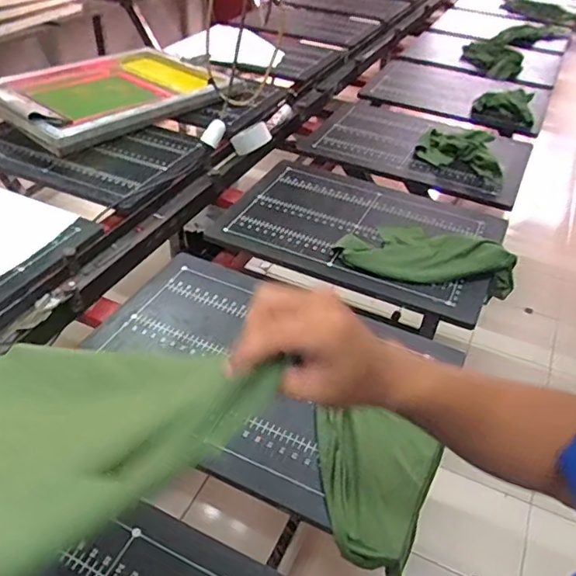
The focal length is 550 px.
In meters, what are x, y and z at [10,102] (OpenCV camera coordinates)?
(-0.698, -0.466, 1.379)

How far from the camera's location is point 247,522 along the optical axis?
134.1cm

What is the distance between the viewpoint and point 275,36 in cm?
195.5

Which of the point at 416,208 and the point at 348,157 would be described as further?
the point at 348,157

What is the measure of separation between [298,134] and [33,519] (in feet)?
4.82

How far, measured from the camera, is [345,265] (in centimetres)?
110.1

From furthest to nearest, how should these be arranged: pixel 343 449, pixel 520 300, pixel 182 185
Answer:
1. pixel 520 300
2. pixel 182 185
3. pixel 343 449

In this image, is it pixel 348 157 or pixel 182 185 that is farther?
pixel 348 157

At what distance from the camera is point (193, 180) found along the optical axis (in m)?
1.29

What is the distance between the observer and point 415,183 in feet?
4.43

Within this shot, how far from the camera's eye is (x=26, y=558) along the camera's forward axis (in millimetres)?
261

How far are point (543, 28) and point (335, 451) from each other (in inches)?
77.82

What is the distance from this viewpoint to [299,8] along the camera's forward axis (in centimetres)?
250.5

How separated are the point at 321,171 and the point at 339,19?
126.8 centimetres

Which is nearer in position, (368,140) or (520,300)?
(368,140)

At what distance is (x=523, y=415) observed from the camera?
453mm

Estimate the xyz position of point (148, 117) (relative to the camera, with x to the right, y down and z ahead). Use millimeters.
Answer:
(-373, -457, 1468)

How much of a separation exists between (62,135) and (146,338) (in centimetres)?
70.7

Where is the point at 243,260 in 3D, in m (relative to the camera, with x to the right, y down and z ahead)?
(-0.095, -0.058, 1.161)

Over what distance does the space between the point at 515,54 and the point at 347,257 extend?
127.9 cm

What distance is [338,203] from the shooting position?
1.27m

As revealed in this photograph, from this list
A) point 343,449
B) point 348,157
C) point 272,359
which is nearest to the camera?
point 272,359

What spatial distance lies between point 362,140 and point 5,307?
974 mm
